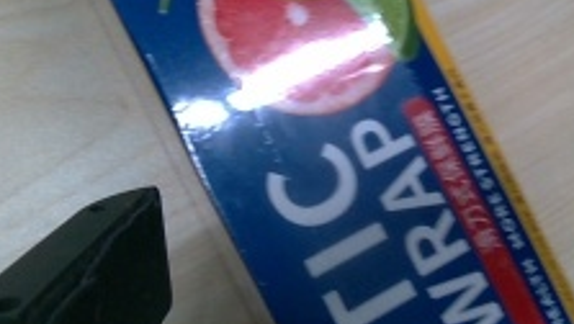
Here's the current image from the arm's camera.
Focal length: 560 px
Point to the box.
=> <384, 217>
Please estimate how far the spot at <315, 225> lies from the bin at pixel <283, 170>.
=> I don't see any bin in this image.
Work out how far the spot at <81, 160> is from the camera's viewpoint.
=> Seen from the camera, the spot at <81, 160> lies at a depth of 0.135 meters.
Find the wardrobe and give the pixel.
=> I don't see any wardrobe in this image.
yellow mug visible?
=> nope
